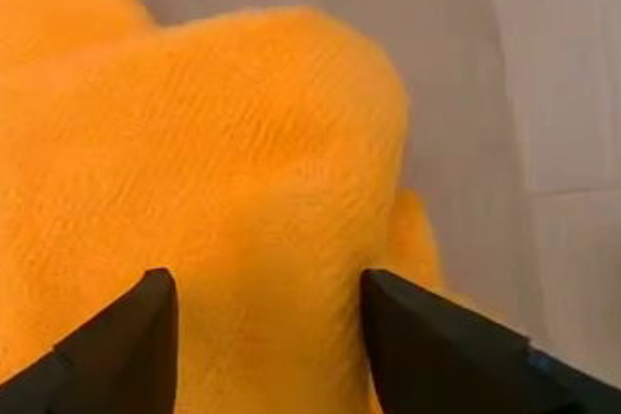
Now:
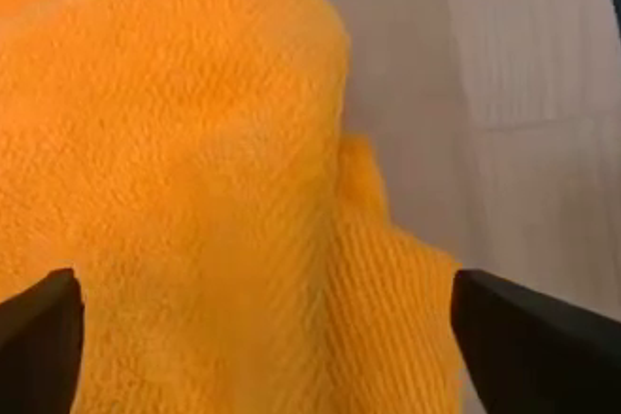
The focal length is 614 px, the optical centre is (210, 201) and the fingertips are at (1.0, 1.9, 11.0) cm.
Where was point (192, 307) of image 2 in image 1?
[240, 368]
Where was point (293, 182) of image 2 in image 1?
[351, 243]
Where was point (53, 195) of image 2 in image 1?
[104, 244]
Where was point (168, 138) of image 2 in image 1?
[224, 192]
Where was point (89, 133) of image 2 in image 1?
[144, 182]
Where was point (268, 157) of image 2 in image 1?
[325, 217]
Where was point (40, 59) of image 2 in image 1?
[99, 105]
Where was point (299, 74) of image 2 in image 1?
[359, 134]
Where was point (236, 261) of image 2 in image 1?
[289, 322]
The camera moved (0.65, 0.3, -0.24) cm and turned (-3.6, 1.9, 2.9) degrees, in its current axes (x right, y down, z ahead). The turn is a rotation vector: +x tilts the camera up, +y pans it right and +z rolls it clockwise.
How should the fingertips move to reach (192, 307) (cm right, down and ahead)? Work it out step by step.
Match in image 1: (240, 368)
Lens distortion: small
With the camera's turn undone = (240, 368) rotated by (3.6, -1.9, -2.9) degrees = (227, 326)
Parallax in x = 227 − 192 = 35 px
Pixels from centre = 227 − 210 = 17 px
Depth = (focal length × move right − pixels from centre × move ahead) / parallax = (614 × 0.65 − 17 × (-0.24)) / 35 = (399.1 − (-4.08)) / 35 = 403.18 / 35 = 11.5 cm
Right of the camera = (x − centre x) × depth / focal length = (192 − 210) × 11.5 / 614 = -0.3 cm
Down from the camera = (y − centre y) × depth / focal length = (307 − 201) × 11.5 / 614 = 2.0 cm
From the fingertips = (right, down, depth) − fingertips = (-0.3, 2.0, 11.5) − (1.0, 1.9, 11.0) = (-1.3, 0.1, 0.5) cm
Is that point where the fingertips would close? yes
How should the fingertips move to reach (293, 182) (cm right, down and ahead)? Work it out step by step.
Match in image 1: (351, 243)
Lens distortion: small
With the camera's turn undone = (351, 243) rotated by (3.6, -1.9, -2.9) degrees = (330, 198)
Parallax in x = 330 − 293 = 37 px
Pixels from centre = 330 − 210 = 120 px
Depth = (focal length × move right − pixels from centre × move ahead) / parallax = (614 × 0.65 − 120 × (-0.24)) / 37 = (399.1 − (-28.8)) / 37 = 427.9 / 37 = 11.6 cm
Right of the camera = (x − centre x) × depth / focal length = (293 − 210) × 11.6 / 614 = 1.6 cm
Down from the camera = (y − centre y) × depth / focal length = (182 − 201) × 11.6 / 614 = -0.4 cm
From the fingertips = (right, down, depth) − fingertips = (1.6, -0.4, 11.6) − (1.0, 1.9, 11.0) = (0.6, -2.3, 0.6) cm
Is that point where the fingertips would close? no
